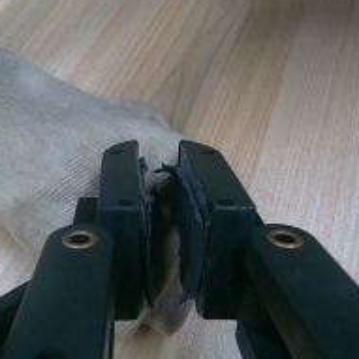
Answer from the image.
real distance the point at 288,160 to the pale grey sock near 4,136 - 4 inches
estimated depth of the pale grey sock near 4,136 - 4 inches
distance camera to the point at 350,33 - 7 inches
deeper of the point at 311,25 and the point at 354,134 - The point at 311,25
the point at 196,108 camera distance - 6 inches
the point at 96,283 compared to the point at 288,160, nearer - The point at 96,283
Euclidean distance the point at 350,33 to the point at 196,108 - 3 inches
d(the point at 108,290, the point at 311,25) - 6 inches
